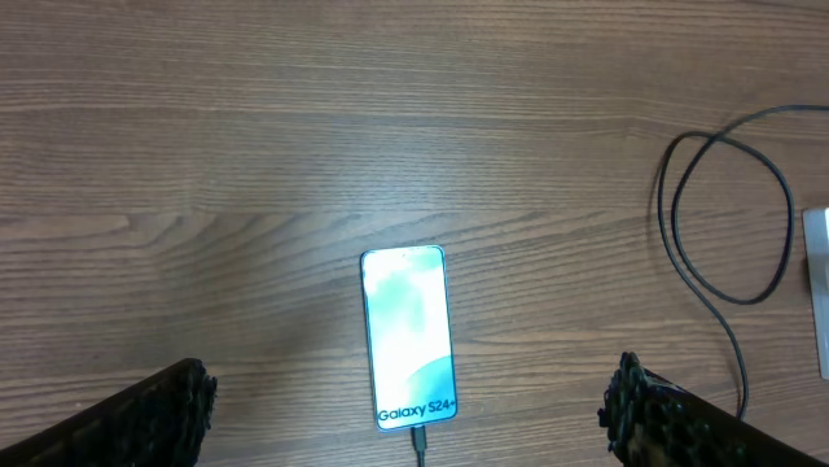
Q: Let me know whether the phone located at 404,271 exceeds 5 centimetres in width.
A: yes
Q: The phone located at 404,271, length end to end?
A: 6.1 inches
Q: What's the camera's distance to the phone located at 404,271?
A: 14.9 inches
